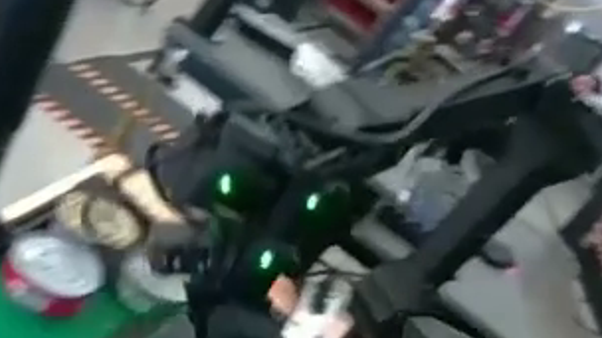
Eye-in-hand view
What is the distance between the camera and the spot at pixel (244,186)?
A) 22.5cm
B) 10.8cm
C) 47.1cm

C

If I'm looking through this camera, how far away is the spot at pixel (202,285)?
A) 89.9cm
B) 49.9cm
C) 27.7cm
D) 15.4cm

B

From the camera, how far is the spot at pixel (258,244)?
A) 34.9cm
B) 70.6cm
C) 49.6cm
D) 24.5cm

C

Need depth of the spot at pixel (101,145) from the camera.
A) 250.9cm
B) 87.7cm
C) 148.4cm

A

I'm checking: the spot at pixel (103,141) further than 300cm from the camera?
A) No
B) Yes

A

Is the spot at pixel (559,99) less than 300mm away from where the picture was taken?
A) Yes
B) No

B

